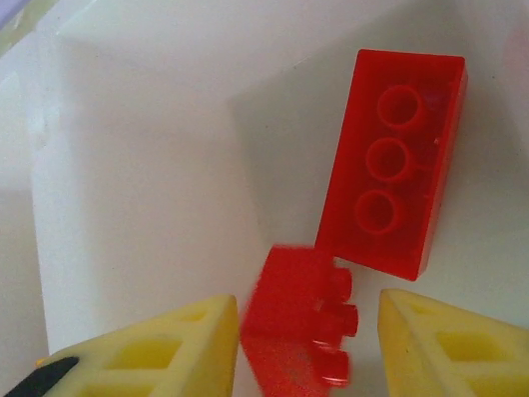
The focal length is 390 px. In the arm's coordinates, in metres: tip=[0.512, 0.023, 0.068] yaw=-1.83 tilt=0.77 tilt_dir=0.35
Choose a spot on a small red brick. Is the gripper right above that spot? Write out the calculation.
Small red brick: pixel (297, 317)
Spot straight below the gripper: (307, 310)
Error right in the image ≈ -0.002 m
Error up in the image ≈ -0.001 m
Image right, in the arm's axes = (cos(yaw), sin(yaw)) = (cos(-1.83), sin(-1.83)) = (-0.256, -0.967)
Image up, in the arm's axes = (-sin(yaw), cos(yaw)) = (0.967, -0.256)
Move = error right * image right + error up * image up = -0.002 * (-0.256, -0.967) + (-0.001) * (0.967, -0.256) = (0.000, 0.002) m
Goal = tip + move = (0.512, 0.023) + (0.000, 0.002) = (0.512, 0.025) m
Length of the move = sqrt(0.000^2 + 0.002^2) = 0.002 m
Lined up (within 0.02 m)? 0.002 < 0.02, so yes
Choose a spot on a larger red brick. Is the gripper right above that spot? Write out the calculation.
Larger red brick: pixel (392, 162)
Spot straight below the gripper: (307, 310)
Error right in the image ≈ 0.016 m
Error up in the image ≈ 0.038 m
Image right, in the arm's axes = (cos(yaw), sin(yaw)) = (cos(-1.83), sin(-1.83)) = (-0.256, -0.967)
Image up, in the arm's axes = (-sin(yaw), cos(yaw)) = (0.967, -0.256)
Move = error right * image right + error up * image up = 0.016 * (-0.256, -0.967) + 0.038 * (0.967, -0.256) = (0.033, -0.025) m
Goal = tip + move = (0.512, 0.023) + (0.033, -0.025) = (0.545, -0.002) m
Length of the move = sqrt(0.033^2 + (-0.025)^2) = 0.041 m
Lined up (within 0.02 m)? 0.041 >= 0.02, so no
